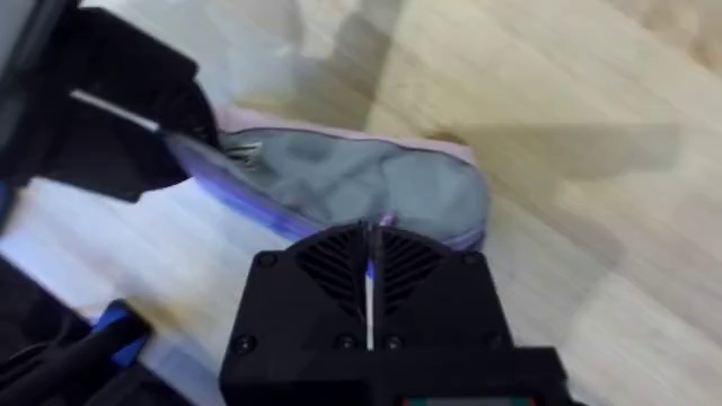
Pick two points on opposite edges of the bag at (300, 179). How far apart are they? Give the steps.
True size ≈ 18.4 cm
Endpoints: (179, 160), (487, 210)
Apparent size = sqrt((487 - 179)^2 + (210 - 160)^2) = 312 px
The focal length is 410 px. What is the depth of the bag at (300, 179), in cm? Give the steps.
Depth = focal length * true size / apparent size = 410 * 18.4 / 312 = 24.2 cm
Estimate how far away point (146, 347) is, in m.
0.372
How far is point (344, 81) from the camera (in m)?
0.300
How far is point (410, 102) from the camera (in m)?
0.294
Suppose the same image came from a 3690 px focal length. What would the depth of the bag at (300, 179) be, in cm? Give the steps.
Depth = focal length * true size / apparent size = 3690 * 18.4 / 312 = 217.6 cm
